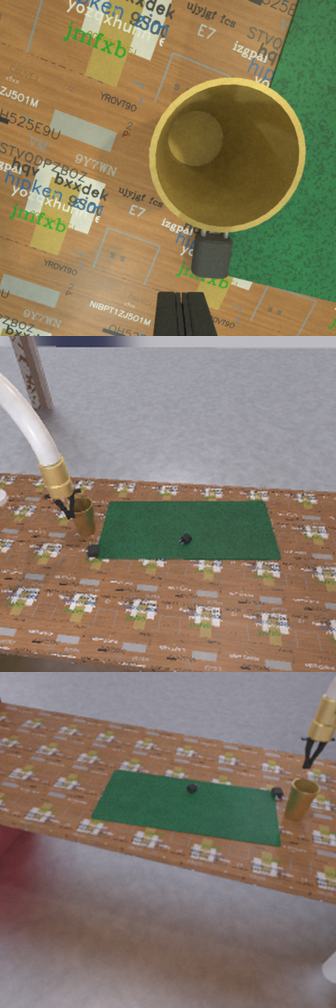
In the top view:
The estimated distance from the spot at pixel (272, 250) to the plug near (211, 255) is 2.5 inches.
As the crow flies, the cup near (227, 155) to the spot at pixel (152, 147) is 4.2 inches.
The spot at pixel (22, 168) lies at roughly 9.7 inches from the camera.
From where the picture was taken, the plug near (211, 255) is about 9.7 inches away.
In the real scene, the spot at pixel (22, 168) and the spot at pixel (236, 74) are separated by 7.8 inches, point to point.
Between the spot at pixel (129, 290) and the cup near (227, 155), the one lying at greater depth is the spot at pixel (129, 290).
The camera is separated from the spot at pixel (1, 143) by 9.5 inches.
From the lens, the spot at pixel (236, 74) is about 9.5 inches away.
